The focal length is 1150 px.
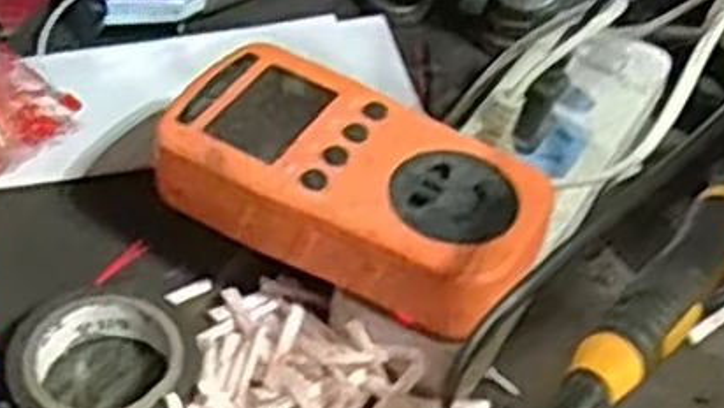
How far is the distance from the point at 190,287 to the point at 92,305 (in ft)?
0.133

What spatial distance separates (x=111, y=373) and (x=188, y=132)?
8.8 centimetres

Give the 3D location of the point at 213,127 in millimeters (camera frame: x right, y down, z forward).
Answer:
(-50, -26, 385)

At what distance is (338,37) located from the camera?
516mm

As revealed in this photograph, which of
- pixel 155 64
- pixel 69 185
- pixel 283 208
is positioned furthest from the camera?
pixel 155 64

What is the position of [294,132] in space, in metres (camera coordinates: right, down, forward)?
(-0.023, -0.024, 0.389)

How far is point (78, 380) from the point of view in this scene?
0.389 metres

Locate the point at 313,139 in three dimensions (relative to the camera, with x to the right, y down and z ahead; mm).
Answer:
(-16, -21, 383)

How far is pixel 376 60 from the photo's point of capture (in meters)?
0.512

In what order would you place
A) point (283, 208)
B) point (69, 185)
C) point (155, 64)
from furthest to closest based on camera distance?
point (155, 64) → point (69, 185) → point (283, 208)

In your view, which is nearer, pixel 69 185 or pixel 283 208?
pixel 283 208

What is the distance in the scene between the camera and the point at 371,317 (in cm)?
39.3

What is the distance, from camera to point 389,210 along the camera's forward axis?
36.7 cm

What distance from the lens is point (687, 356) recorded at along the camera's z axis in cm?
42.8

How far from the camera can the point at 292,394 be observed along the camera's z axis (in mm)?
385

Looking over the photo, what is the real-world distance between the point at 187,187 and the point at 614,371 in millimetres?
166

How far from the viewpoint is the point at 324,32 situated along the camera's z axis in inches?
20.31

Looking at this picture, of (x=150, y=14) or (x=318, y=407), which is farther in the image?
(x=150, y=14)

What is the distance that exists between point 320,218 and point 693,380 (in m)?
0.155

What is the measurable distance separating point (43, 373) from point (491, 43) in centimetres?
24.9

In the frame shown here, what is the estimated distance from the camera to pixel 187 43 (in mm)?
507

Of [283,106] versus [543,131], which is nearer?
[283,106]
